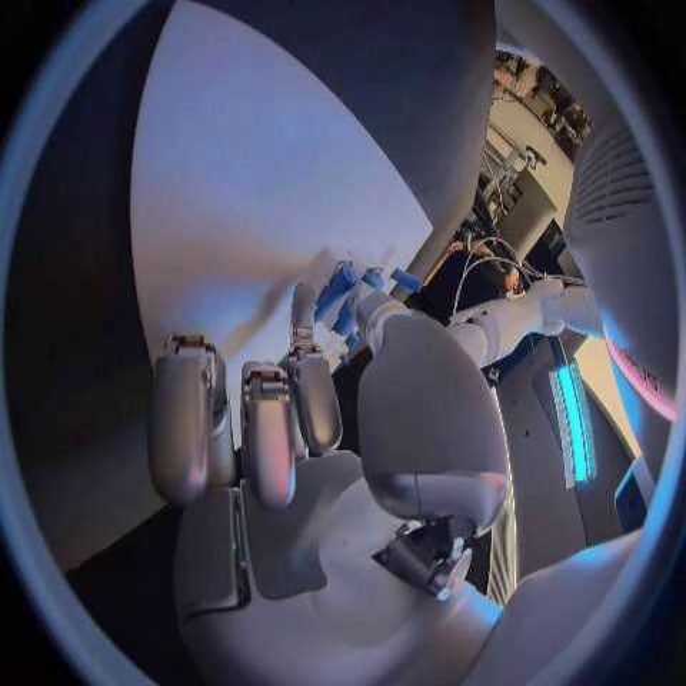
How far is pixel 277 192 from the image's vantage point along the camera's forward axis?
7.3 cm

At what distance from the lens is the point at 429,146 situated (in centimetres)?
12.4

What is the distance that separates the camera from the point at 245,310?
0.11 meters

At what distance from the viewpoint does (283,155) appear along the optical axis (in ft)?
0.20

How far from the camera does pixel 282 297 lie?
13.0 centimetres

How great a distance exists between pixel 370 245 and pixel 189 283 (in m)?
0.15

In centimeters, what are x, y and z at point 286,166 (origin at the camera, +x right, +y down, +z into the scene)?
(-2.2, -6.1, 6.7)

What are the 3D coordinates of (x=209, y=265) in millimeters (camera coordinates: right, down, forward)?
(-57, -27, 70)

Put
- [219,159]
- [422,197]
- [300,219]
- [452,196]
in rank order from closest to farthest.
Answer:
[219,159], [300,219], [422,197], [452,196]

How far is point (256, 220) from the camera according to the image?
0.07m

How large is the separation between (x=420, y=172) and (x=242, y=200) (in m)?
0.17

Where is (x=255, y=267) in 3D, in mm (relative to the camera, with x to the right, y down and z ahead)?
(-44, -32, 93)

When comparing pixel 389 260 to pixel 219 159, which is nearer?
pixel 219 159

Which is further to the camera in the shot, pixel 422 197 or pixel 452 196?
pixel 452 196

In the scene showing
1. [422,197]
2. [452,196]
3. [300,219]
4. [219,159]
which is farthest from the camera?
[452,196]

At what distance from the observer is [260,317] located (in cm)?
12.4

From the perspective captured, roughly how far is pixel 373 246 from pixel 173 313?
17.2cm

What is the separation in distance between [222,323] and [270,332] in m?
0.05

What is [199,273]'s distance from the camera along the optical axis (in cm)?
6.9

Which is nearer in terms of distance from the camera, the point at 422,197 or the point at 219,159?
the point at 219,159

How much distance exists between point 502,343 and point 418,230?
0.931ft

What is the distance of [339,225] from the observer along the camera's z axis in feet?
0.40

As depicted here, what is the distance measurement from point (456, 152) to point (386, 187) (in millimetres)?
146
